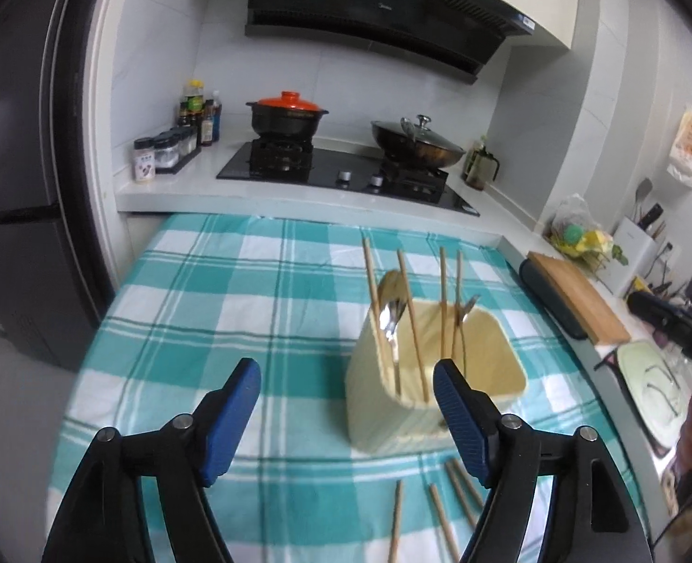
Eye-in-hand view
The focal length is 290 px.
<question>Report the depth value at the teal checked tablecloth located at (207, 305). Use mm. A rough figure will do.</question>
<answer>Maybe 397 millimeters.</answer>
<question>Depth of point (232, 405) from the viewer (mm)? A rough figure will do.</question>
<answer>The depth is 82 millimeters.</answer>
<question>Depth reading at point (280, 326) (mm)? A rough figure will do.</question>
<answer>400 millimeters from the camera.</answer>
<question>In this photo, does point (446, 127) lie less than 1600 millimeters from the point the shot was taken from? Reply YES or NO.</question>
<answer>YES</answer>
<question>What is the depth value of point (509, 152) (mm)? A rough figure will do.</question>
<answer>960 millimeters, roughly.</answer>
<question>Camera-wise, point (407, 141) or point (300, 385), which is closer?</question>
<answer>point (300, 385)</answer>
